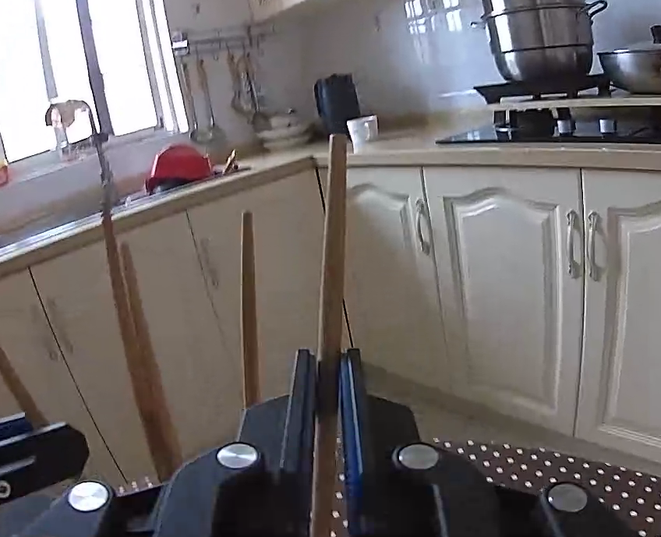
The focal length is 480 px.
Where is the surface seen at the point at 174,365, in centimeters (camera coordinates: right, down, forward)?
(-42.1, 26.4, 123.8)

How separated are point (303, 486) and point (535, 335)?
3.624 feet

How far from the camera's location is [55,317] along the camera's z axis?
3.310 feet

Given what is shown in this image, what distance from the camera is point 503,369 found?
3.863 ft

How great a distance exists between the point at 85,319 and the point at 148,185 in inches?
19.86

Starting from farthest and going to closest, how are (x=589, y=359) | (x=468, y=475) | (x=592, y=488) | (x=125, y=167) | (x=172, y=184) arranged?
(x=125, y=167) → (x=172, y=184) → (x=589, y=359) → (x=592, y=488) → (x=468, y=475)

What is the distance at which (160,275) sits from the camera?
46.24 inches

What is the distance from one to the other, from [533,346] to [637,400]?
294mm

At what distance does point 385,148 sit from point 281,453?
4.140 ft

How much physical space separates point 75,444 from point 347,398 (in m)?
0.101

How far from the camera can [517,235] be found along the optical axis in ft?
3.273

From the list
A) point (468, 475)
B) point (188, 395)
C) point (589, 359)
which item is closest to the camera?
point (468, 475)

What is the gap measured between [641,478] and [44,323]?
115.6 centimetres

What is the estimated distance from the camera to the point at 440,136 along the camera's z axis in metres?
1.280

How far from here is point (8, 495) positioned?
0.348ft

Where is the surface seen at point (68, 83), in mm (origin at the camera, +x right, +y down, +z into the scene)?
(-979, -678, 1511)

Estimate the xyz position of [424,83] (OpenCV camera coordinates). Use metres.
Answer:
(0.360, -0.704, 1.717)

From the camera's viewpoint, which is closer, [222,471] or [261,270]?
[222,471]

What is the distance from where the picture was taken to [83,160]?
1.500m

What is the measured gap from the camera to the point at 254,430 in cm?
9.3

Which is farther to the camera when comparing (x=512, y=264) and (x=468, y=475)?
(x=512, y=264)

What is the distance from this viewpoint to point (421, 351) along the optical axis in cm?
140.9

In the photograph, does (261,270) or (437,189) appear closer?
(437,189)
